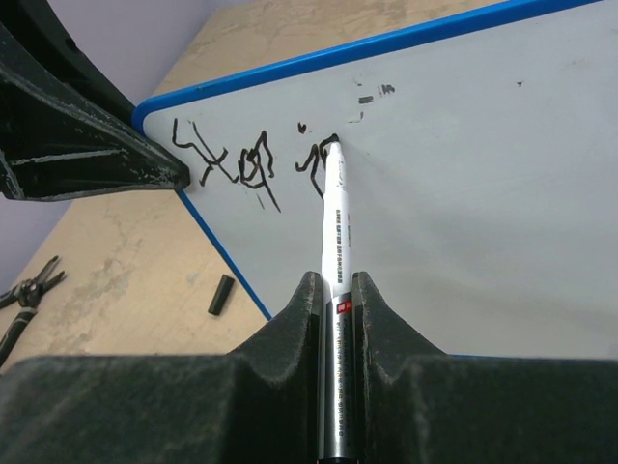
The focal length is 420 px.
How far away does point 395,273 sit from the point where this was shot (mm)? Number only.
227
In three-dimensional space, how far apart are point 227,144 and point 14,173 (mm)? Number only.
104
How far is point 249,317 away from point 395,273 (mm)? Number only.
206
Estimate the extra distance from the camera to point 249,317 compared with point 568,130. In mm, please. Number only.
248
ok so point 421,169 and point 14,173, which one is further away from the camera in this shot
point 14,173
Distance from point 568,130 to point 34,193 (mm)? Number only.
249
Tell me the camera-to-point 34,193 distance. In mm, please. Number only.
224
